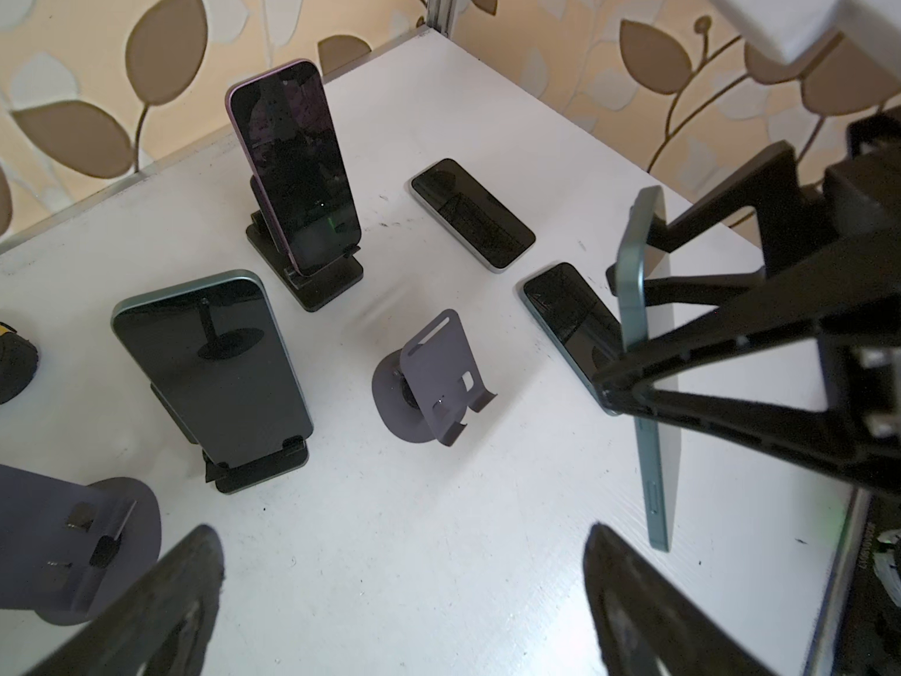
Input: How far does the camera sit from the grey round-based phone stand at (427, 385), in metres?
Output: 0.280 m
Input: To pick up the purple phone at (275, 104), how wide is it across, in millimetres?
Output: 69 mm
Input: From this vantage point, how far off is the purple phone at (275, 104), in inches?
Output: 10.6 in
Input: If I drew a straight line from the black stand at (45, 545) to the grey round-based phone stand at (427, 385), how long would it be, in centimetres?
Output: 23.7 cm
